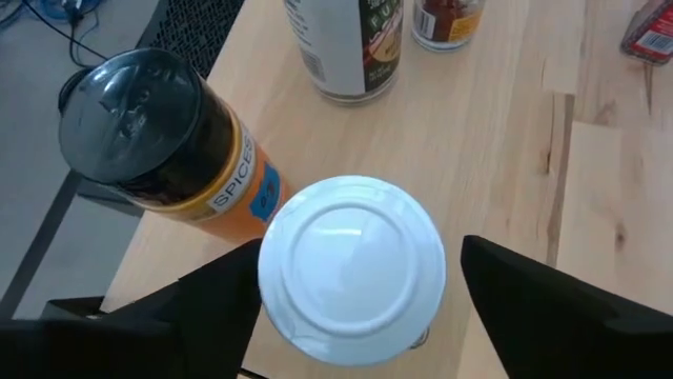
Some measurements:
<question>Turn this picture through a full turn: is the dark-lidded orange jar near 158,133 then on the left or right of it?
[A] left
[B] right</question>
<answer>A</answer>
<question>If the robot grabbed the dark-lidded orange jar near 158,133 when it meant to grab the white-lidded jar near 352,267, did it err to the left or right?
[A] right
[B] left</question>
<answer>B</answer>
